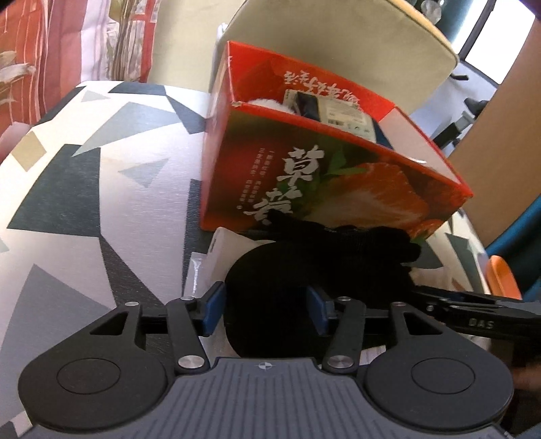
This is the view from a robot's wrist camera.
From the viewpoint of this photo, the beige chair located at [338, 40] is 33 cm away.
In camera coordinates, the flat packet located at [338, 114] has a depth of 32 cm.
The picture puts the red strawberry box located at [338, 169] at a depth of 19 cm.
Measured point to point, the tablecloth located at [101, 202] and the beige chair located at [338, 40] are 42 cm apart.
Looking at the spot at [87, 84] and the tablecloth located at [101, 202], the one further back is the spot at [87, 84].
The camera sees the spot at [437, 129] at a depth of 109 cm.
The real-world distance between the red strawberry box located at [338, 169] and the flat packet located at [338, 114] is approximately 18 cm.
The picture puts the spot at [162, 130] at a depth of 31 cm.
